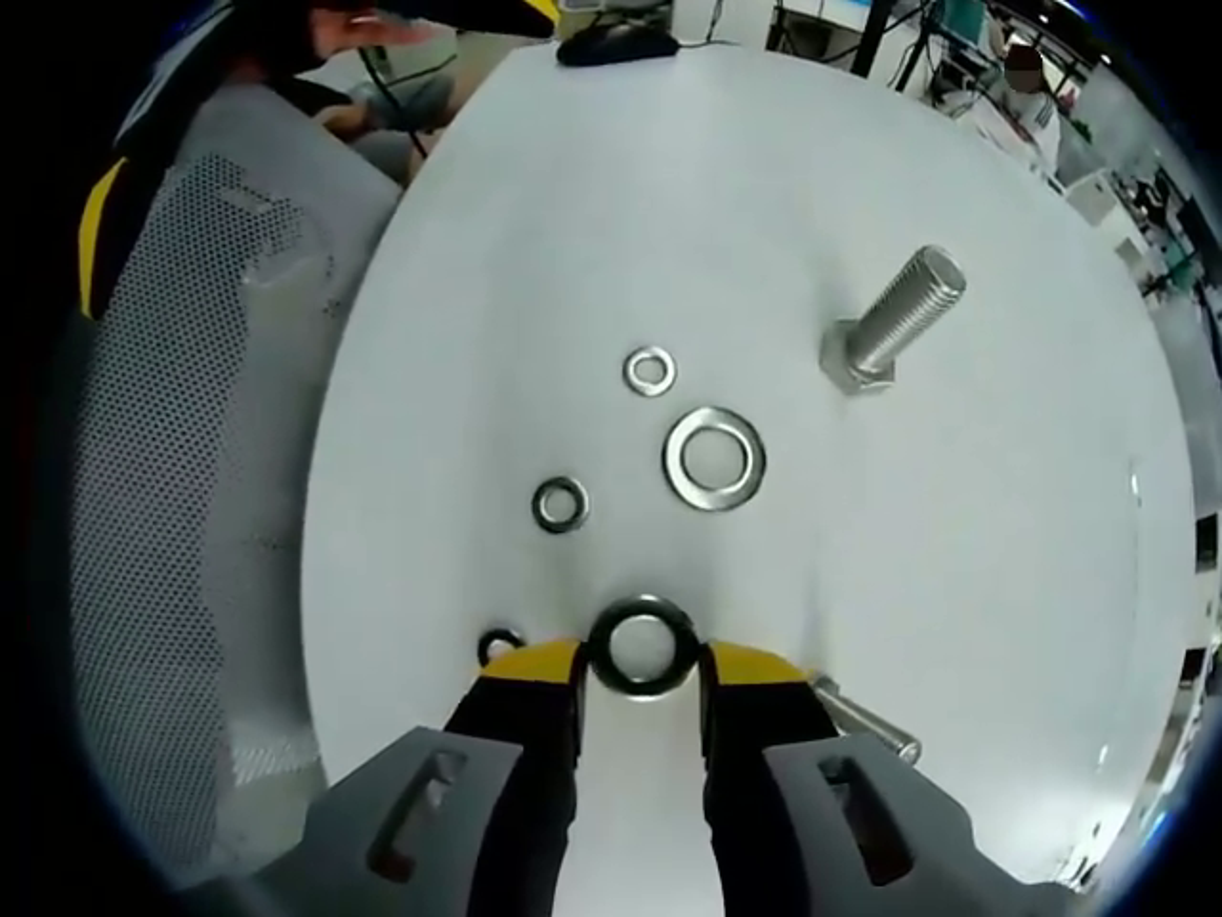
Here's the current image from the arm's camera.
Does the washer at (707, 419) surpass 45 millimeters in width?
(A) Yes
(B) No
B
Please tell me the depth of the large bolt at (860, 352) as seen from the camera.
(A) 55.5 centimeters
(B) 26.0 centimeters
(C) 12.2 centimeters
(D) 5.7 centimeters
C
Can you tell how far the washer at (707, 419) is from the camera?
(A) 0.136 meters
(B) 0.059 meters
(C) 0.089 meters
A
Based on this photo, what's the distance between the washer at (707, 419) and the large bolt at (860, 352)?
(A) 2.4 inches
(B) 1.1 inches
A
